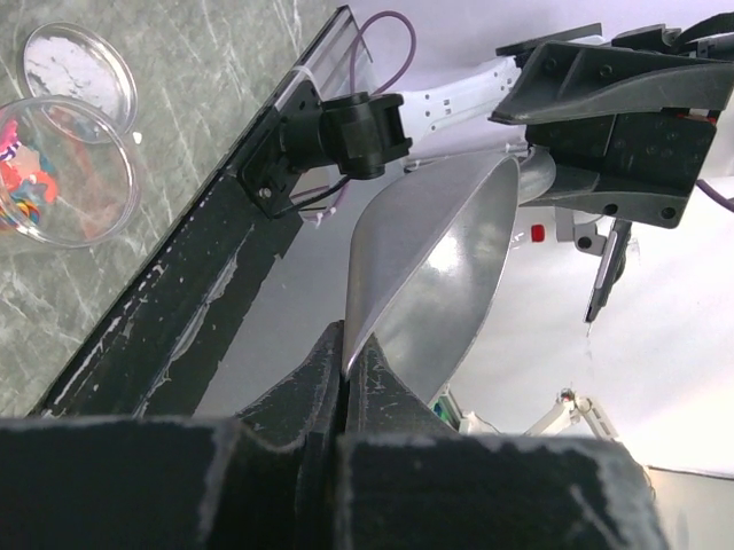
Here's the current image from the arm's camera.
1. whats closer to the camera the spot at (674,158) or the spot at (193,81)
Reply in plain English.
Of the spot at (674,158) and the spot at (193,81), nearest the camera position is the spot at (674,158).
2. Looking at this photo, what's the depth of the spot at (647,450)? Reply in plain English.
In this image, the depth of the spot at (647,450) is roughly 1924 mm.
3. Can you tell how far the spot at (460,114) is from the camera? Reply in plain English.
Looking through the camera, the spot at (460,114) is about 561 mm away.
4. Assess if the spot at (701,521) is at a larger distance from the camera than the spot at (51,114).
Yes
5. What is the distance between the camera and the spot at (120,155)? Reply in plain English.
The depth of the spot at (120,155) is 410 mm.
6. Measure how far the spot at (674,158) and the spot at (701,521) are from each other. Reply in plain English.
A straight line from the spot at (674,158) to the spot at (701,521) would be 2114 mm long.
